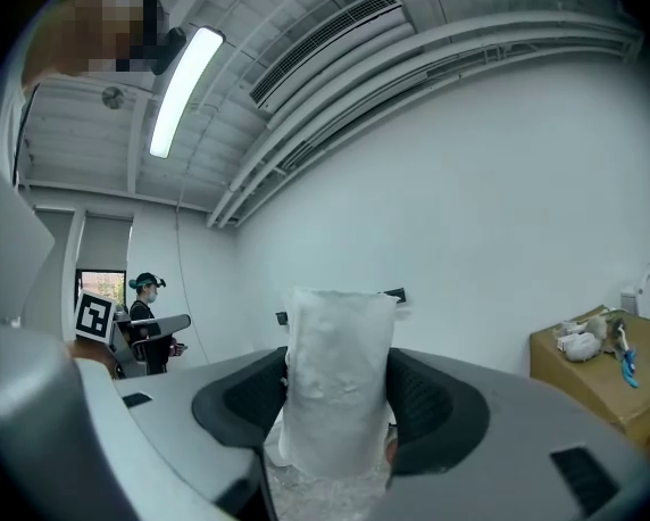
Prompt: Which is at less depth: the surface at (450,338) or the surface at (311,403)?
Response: the surface at (311,403)

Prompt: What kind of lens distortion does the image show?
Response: Wide-angle, fisheye-like curvature

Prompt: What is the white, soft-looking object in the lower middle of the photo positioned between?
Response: The two dark gripper jaws

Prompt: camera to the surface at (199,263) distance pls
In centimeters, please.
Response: 219.4 centimeters

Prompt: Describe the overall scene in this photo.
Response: A grey gripper with dark jaws is holding a white, soft-looking object in front of a plain white wall. A person in dark clothes, a cap and a face mask stands in the background at left, near a window and a black-and-white square marker. Pipes, a vent and a bright light run along the white ceiling, and a tan surface with several small items is at right.

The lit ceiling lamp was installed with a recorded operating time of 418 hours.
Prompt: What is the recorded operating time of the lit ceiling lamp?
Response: The lamp's recorded operating time is 418 hours.

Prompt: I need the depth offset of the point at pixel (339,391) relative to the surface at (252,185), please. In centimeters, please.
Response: -177.2 centimeters

